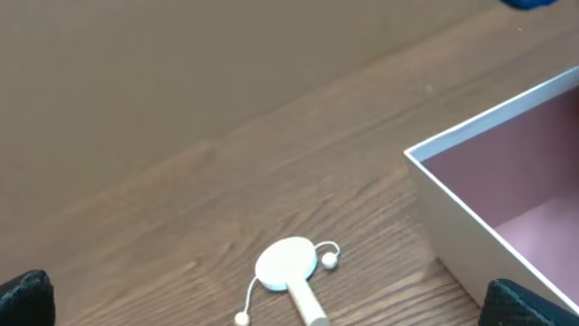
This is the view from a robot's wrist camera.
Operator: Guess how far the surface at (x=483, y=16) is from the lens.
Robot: ~59.6 centimetres.
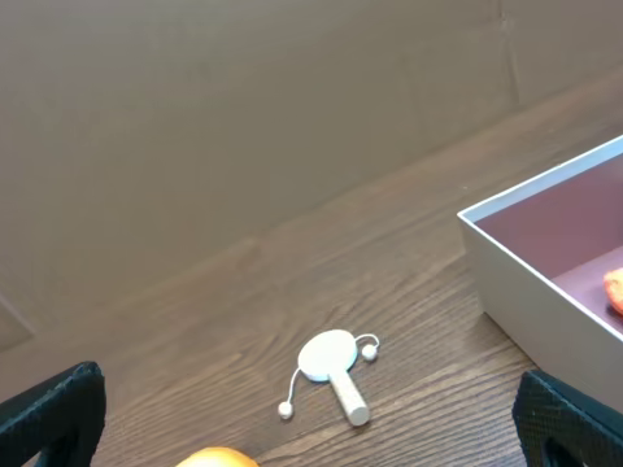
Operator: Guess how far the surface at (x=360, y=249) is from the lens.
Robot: ~47.1 centimetres.
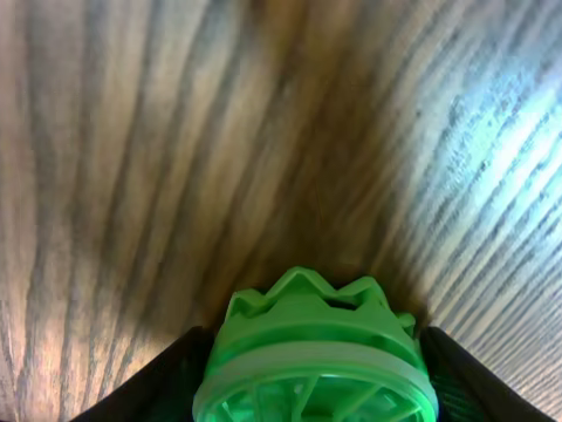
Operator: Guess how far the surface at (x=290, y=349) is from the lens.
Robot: ~7.1 centimetres.
